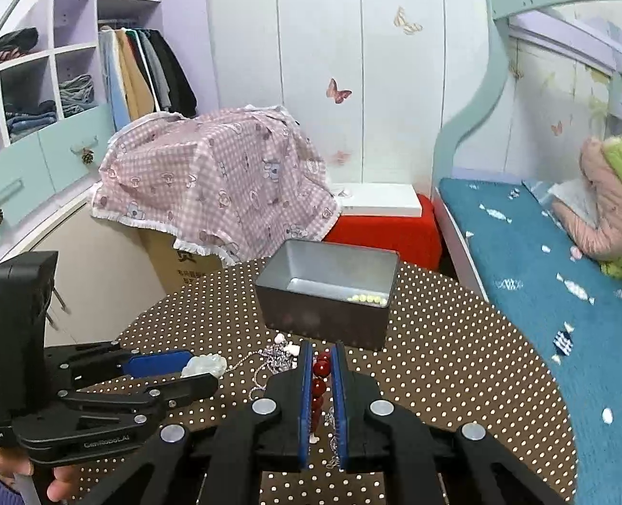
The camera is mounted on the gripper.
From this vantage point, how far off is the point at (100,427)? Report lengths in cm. 10.0
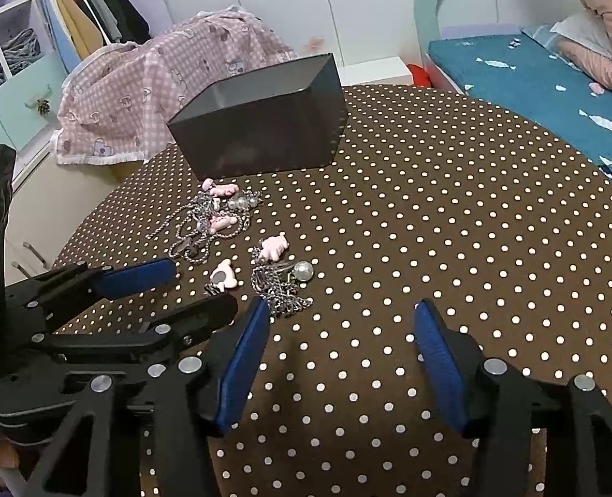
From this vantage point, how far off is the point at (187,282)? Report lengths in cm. 21.3
